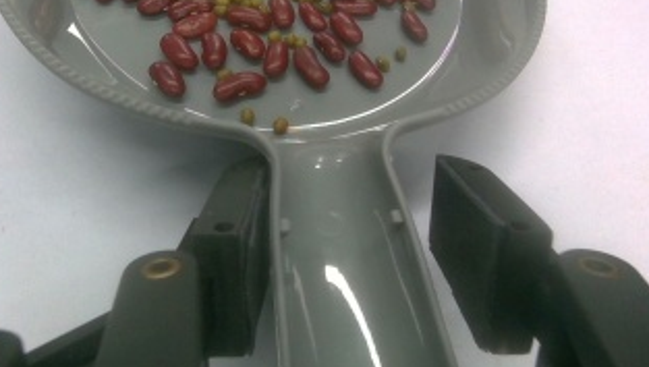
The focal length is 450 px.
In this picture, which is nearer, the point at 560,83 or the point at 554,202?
the point at 554,202

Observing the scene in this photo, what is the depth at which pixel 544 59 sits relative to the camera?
18.0 centimetres

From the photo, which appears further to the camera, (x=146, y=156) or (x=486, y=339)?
(x=146, y=156)

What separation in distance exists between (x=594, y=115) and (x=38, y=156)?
0.623 feet

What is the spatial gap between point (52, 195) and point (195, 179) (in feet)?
0.13

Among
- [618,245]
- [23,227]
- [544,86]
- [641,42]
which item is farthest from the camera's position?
[641,42]

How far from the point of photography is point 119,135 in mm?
136

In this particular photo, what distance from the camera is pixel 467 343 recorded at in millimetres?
115

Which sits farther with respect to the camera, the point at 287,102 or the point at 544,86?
the point at 544,86

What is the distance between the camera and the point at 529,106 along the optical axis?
16.6 centimetres

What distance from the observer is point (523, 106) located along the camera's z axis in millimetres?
165

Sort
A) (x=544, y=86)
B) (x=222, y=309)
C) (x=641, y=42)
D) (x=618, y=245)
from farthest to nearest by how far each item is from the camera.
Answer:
(x=641, y=42)
(x=544, y=86)
(x=618, y=245)
(x=222, y=309)

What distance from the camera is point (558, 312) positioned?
0.212 ft

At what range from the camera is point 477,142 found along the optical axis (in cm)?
15.5

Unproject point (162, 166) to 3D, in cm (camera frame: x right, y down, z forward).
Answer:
(-4.9, -0.5, 13.3)

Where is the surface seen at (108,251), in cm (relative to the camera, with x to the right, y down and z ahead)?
(-5.9, 1.8, 12.1)

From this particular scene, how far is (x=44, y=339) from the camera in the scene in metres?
0.11

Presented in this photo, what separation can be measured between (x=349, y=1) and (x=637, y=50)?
12.9 cm

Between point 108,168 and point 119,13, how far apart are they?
0.05 metres

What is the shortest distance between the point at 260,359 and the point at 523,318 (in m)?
0.05

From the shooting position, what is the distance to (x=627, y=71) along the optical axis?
0.18m

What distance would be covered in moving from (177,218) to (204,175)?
1.5 cm

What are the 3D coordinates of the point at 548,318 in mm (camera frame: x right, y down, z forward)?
(33, 20, 68)
